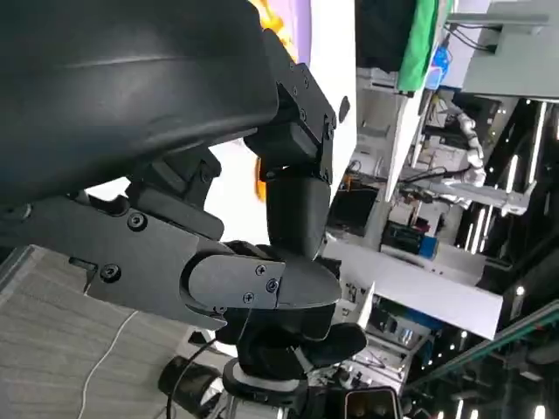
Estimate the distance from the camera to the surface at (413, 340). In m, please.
4.33 metres
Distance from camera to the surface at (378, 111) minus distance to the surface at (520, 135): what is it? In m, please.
-1.41 metres
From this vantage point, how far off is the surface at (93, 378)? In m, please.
1.23 metres
